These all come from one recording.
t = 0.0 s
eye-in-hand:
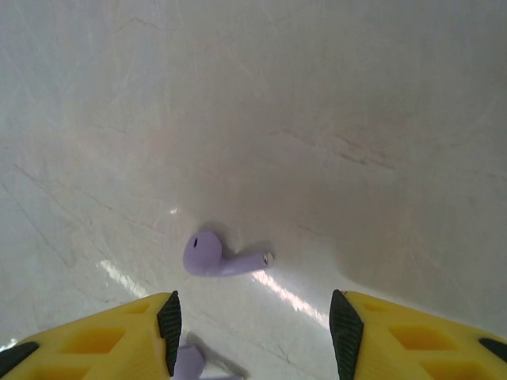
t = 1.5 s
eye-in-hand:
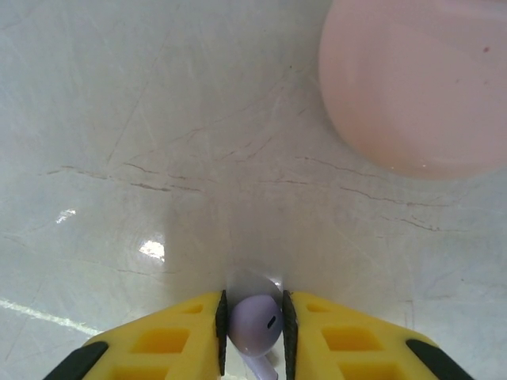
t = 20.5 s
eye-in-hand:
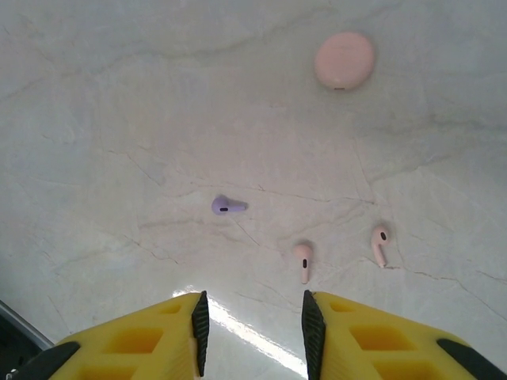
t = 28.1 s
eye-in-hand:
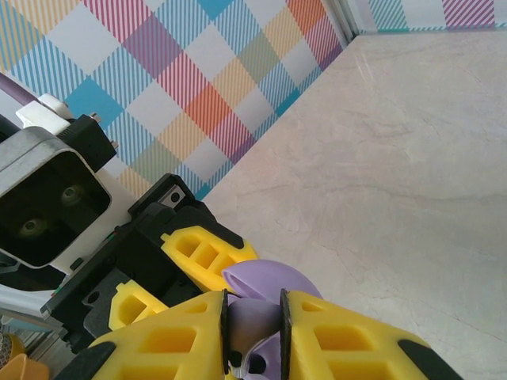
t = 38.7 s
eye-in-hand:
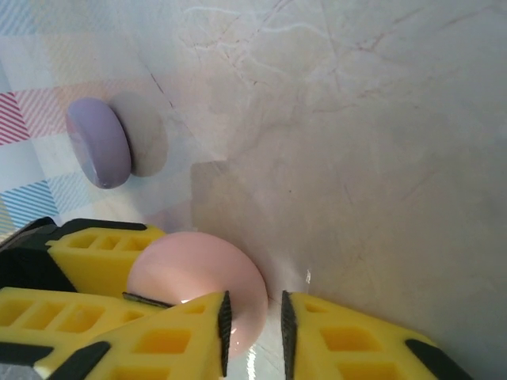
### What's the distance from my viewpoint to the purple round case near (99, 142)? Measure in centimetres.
14.9cm

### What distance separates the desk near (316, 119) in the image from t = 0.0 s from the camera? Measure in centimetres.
9.7cm

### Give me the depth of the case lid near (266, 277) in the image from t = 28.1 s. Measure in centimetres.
11.1cm

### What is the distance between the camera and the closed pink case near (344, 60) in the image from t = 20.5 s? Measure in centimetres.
25.9cm

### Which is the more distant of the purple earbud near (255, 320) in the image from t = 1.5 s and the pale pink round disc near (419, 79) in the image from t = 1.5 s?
The purple earbud

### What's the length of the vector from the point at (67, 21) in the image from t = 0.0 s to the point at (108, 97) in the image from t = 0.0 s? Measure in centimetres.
3.5cm

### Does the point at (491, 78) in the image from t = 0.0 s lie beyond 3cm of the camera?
Yes

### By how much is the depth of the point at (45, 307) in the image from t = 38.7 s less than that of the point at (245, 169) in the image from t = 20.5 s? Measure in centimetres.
20.2cm

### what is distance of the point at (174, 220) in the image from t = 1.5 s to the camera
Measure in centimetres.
8.3cm

